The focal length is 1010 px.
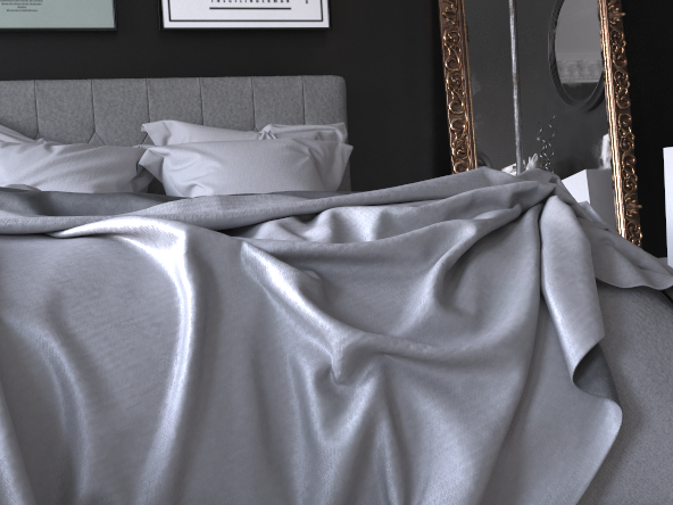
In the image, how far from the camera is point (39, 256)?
81.7 inches

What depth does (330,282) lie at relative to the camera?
2.08 meters

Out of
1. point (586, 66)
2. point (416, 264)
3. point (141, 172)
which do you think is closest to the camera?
point (416, 264)

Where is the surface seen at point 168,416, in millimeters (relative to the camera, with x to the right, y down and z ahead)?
(-299, 294, 1824)

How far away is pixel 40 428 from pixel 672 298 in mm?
1362

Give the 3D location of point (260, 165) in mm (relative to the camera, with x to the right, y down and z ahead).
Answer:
(-296, -342, 3997)

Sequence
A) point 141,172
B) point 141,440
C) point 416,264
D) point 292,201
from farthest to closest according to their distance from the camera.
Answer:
point 141,172 > point 292,201 > point 416,264 > point 141,440

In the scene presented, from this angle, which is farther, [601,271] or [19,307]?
[601,271]

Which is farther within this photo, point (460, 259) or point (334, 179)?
point (334, 179)

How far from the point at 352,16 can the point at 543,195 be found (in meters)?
2.68

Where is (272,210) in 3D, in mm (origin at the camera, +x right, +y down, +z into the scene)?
(-145, -94, 2305)

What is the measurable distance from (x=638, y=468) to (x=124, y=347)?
1.03 metres

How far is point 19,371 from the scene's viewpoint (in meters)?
1.84

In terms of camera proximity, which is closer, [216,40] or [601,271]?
[601,271]

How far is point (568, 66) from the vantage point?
16.4ft

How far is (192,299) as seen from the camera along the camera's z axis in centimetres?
194

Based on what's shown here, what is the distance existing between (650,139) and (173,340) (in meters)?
3.91

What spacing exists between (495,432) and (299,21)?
3.18 meters

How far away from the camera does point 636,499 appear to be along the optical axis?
6.45ft

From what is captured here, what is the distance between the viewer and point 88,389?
182cm

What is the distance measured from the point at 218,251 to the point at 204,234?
4 centimetres

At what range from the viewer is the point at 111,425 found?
71.0 inches

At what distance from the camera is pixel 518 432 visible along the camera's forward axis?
6.43ft
